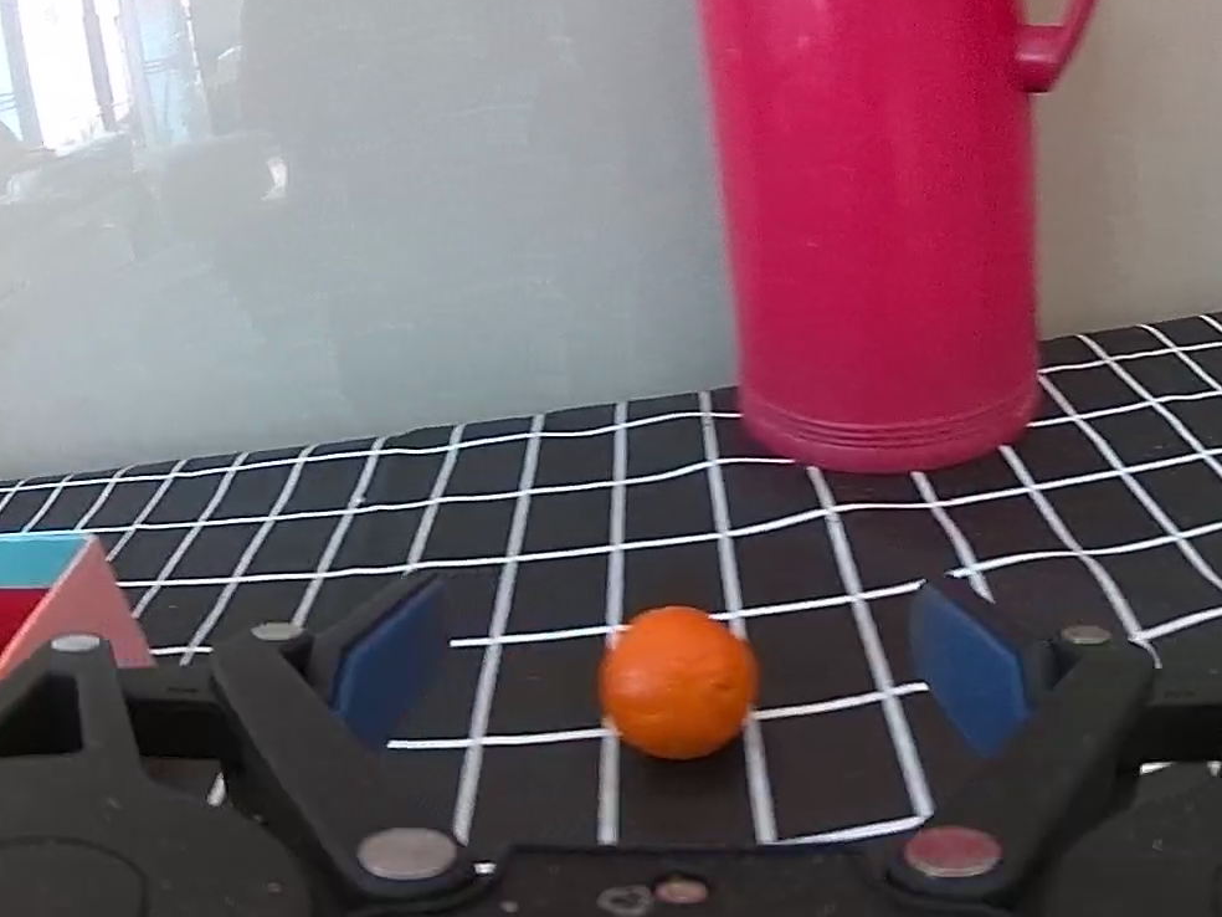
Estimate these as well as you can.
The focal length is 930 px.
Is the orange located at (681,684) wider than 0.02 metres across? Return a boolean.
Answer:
True
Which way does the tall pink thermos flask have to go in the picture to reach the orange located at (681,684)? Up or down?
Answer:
down
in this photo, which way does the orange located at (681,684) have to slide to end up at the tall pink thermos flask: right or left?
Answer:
right
